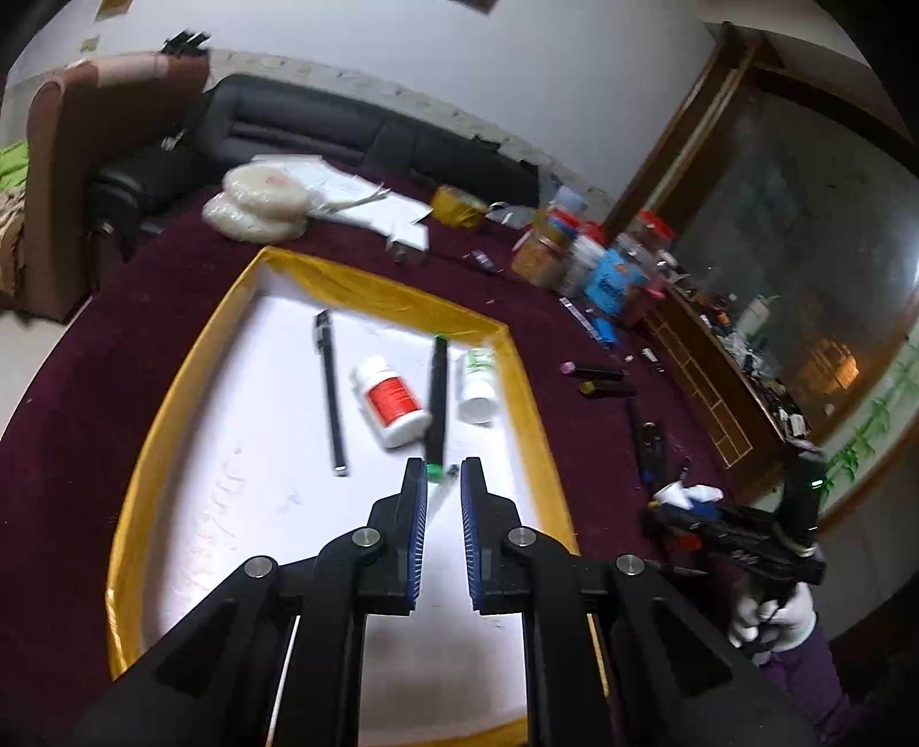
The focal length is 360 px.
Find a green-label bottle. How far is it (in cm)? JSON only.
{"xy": [478, 382], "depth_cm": 26.7}
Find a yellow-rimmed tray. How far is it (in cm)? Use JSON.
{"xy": [368, 285], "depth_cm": 28.1}
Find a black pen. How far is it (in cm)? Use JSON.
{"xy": [331, 397], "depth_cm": 22.3}
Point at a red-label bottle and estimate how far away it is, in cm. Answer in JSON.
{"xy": [391, 403], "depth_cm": 21.4}
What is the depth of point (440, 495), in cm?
21.7
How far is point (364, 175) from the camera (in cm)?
62.4
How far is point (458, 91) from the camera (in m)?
1.270
